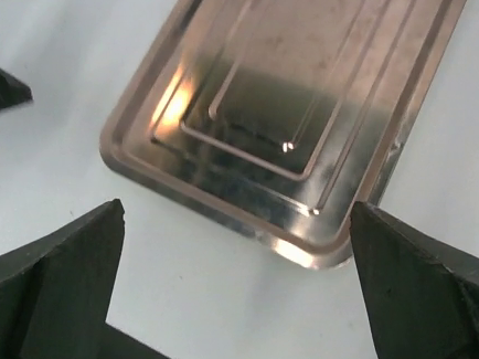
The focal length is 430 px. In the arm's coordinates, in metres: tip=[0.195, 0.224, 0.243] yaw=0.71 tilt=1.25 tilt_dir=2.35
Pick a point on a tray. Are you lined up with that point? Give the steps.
Tray: at (265, 112)
Spot straight below the gripper: (296, 275)
Offset right in the picture ≈ -0.020 m
Offset up in the picture ≈ 0.147 m
Picture right, in the arm's axes = (cos(yaw), sin(yaw)) = (cos(0.71), sin(0.71)) = (0.758, 0.652)
Picture up, in the arm's axes = (-sin(yaw), cos(yaw)) = (-0.652, 0.758)
Move = offset right × picture right + offset up × picture up = -0.020 × (0.758, 0.652) + 0.147 × (-0.652, 0.758) = (-0.111, 0.098) m
New position = tip + move = (0.195, 0.224) + (-0.111, 0.098) = (0.084, 0.322) m
Distance to move = √((-0.111)² + 0.098²) = 0.148 m
Lined up (within 0.02 m)? 0.148 ≥ 0.02, so no
